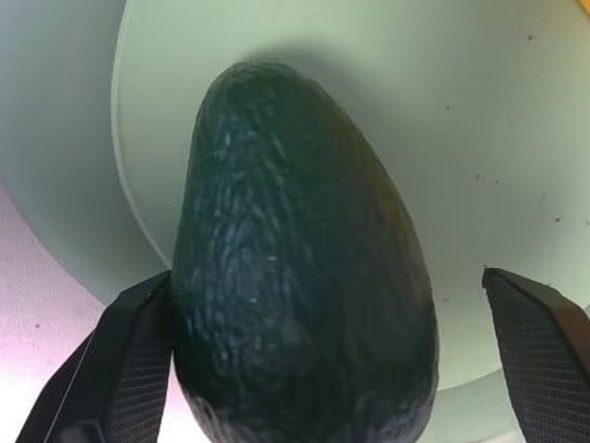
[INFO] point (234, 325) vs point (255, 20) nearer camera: Point (234, 325).
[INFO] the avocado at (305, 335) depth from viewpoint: 95 millimeters.
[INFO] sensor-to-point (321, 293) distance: 96 millimeters.
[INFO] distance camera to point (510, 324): 113 millimeters.
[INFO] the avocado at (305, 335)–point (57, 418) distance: 43 millimeters.
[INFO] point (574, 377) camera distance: 86 millimeters.
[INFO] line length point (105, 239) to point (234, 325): 62 millimeters.
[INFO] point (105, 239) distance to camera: 143 millimeters.
